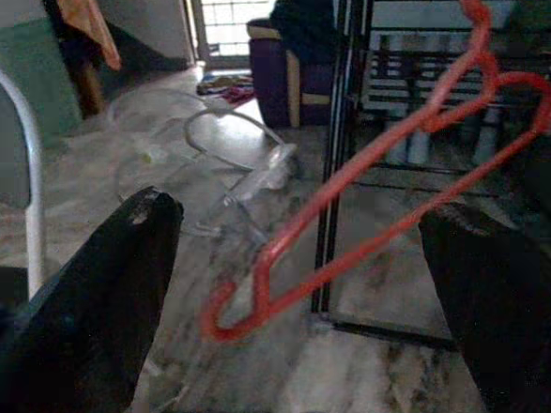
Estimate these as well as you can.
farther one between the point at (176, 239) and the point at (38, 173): point at (38, 173)
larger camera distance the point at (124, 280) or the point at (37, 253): point at (37, 253)
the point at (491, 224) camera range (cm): 8
